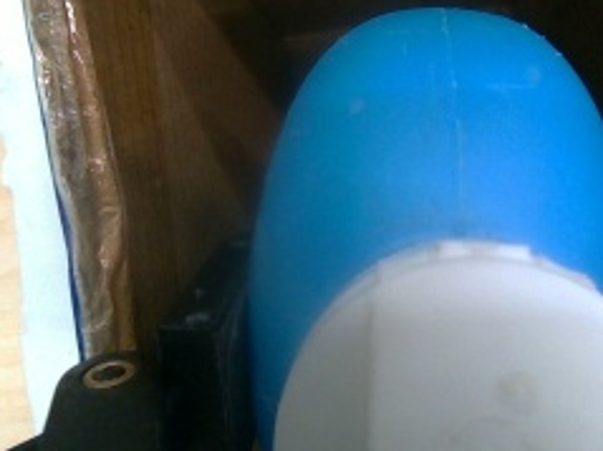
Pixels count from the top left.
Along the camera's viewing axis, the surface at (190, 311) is 7.4 cm out.
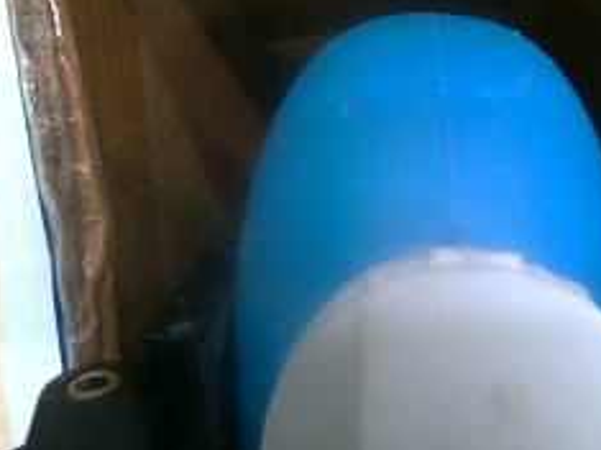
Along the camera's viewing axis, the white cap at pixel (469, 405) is 5.2 cm out.
